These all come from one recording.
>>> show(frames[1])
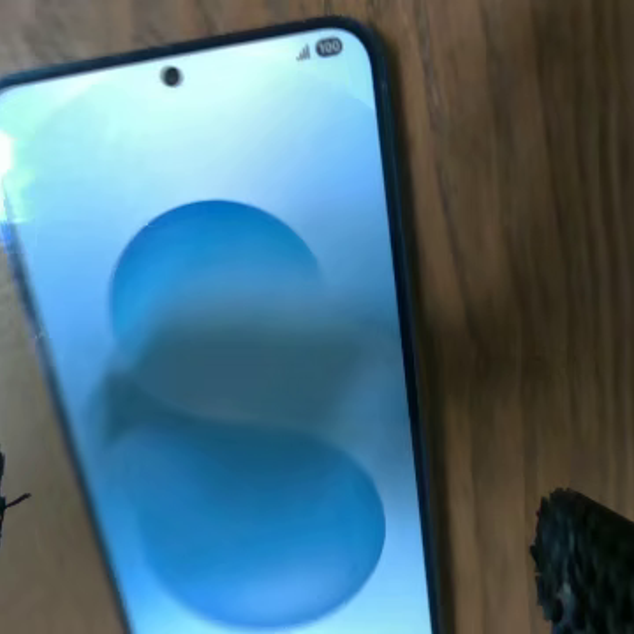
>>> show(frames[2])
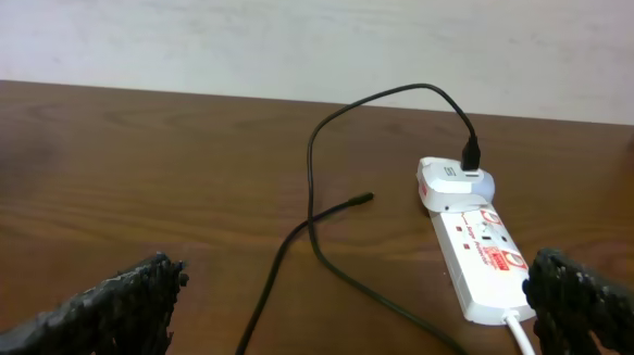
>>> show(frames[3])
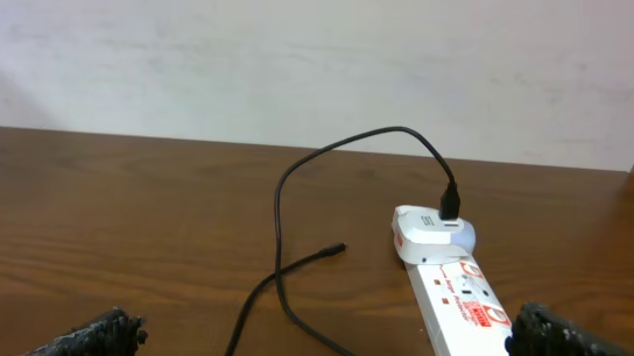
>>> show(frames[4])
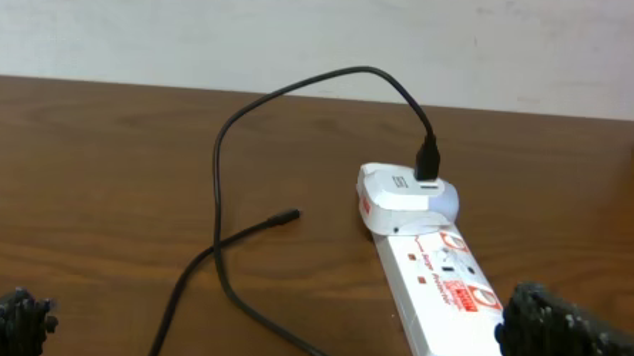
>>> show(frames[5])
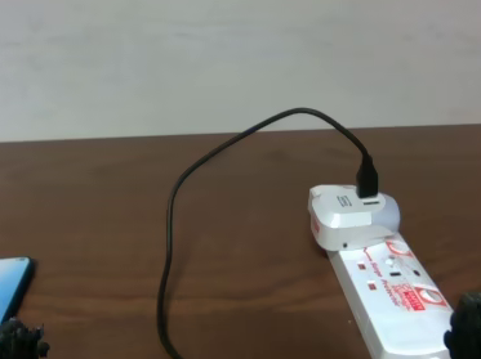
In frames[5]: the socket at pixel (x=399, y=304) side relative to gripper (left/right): Right
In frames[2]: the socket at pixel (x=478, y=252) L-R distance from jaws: Right: 4.5 inches
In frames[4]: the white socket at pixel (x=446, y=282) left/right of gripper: Right
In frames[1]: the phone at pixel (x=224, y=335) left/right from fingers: Left: 0.3 inches
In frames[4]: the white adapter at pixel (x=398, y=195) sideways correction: Right: 3.9 inches
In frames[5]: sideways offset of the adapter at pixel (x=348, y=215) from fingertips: Right: 3.9 inches
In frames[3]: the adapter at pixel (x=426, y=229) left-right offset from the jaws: Right: 4.0 inches
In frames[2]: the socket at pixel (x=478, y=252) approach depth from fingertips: 6.7 inches
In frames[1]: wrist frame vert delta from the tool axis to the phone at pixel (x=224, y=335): Up: 0.7 inches
